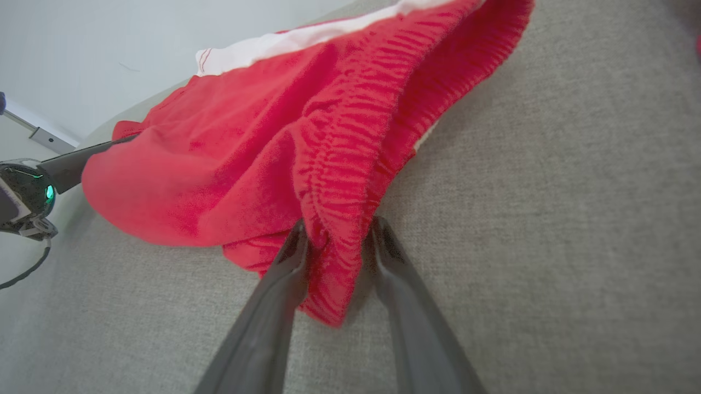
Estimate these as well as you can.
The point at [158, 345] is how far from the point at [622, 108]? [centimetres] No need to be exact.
Roughly 21 cm.
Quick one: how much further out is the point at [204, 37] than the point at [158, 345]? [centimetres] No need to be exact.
Roughly 35 cm.
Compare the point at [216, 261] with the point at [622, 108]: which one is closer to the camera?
The point at [622, 108].
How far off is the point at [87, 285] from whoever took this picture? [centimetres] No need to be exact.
Roughly 17 cm.
